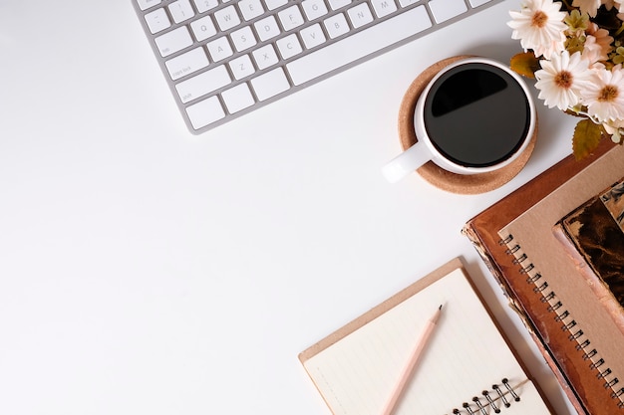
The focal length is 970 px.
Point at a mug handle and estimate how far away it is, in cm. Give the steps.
Position in the image: (406, 162)
Edge pixels: (385, 176), (427, 148)
Size in the image = √((427 - 385)² + (176 - 148)²) = 50 px
True size ≈ 3.2 cm
Depth = focal length · true size / size in the image = 970 · 3.2 / 50 = 62.1 cm
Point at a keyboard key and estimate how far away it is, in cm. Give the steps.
Position in the image: (358, 45)
Edge pixels: (290, 76), (428, 15)
Size in the image = √((428 - 290)² + (76 - 15)²) = 151 px
True size ≈ 10.0 cm
Depth = focal length · true size / size in the image = 970 · 10.0 / 151 = 64.2 cm
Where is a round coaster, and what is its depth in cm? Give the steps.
Position in the image: (435, 168)
Edge pixels: (405, 94), (493, 189)
Size in the image = √((493 - 405)² + (189 - 94)²) = 129 px
True size ≈ 8.8 cm
Depth = focal length · true size / size in the image = 970 · 8.8 / 129 = 66.2 cm
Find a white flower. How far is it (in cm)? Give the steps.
Position in the image: (562, 80)
Edge pixels: (546, 104), (579, 53)
Size in the image = √((579 - 546)² + (104 - 53)²) = 61 px
True size ≈ 3.5 cm
Depth = focal length · true size / size in the image = 970 · 3.5 / 61 = 55.7 cm
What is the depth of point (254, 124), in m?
0.663
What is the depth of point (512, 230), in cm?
65.3
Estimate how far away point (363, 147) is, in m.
0.669
